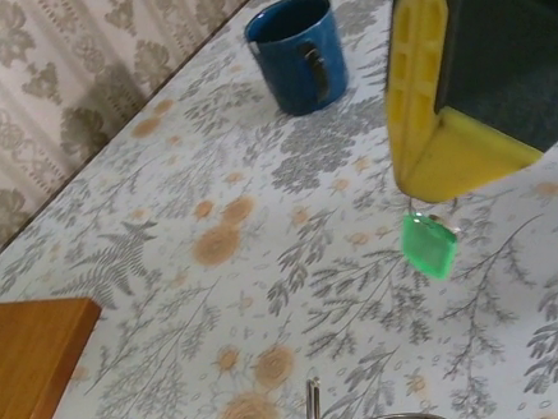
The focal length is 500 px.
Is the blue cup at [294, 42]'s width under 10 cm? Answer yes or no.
Yes.
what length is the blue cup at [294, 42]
11.7 cm.
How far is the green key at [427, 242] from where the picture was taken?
16.8 cm.
